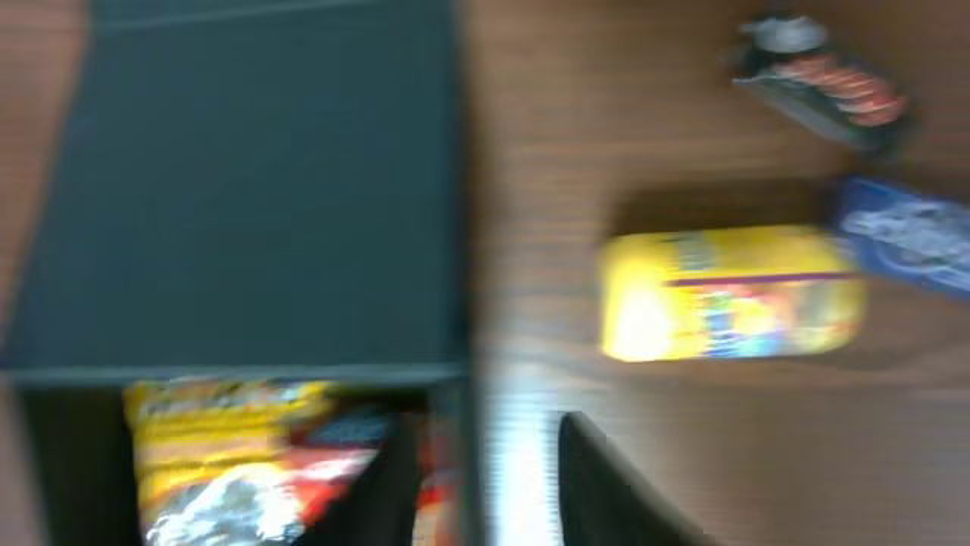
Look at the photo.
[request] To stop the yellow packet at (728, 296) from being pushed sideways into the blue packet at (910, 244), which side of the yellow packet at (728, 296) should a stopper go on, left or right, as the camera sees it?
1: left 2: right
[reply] 2: right
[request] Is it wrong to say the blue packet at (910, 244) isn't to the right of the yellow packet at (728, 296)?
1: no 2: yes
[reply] 2: yes
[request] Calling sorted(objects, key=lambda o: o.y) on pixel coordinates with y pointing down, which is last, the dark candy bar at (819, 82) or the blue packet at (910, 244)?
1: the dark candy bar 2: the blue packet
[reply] 2: the blue packet
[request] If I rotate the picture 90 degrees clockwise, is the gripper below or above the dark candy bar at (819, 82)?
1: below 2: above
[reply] 2: above
